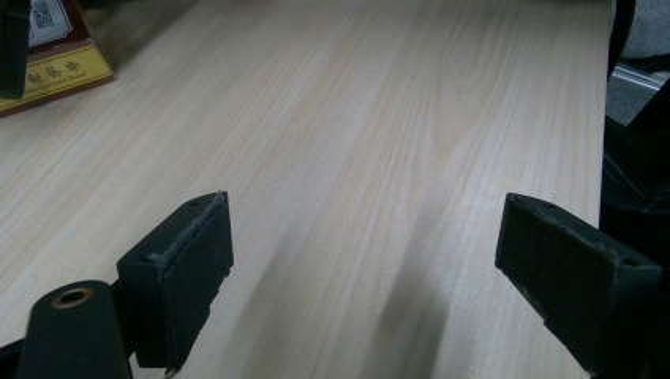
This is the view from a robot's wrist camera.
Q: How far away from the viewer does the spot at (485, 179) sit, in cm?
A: 14.4
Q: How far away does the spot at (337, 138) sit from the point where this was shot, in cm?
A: 14.8
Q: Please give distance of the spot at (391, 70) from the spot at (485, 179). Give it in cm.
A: 6.9
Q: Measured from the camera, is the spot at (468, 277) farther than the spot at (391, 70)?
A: No
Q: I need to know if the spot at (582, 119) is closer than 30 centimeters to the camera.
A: Yes
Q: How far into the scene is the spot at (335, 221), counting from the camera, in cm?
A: 13.1
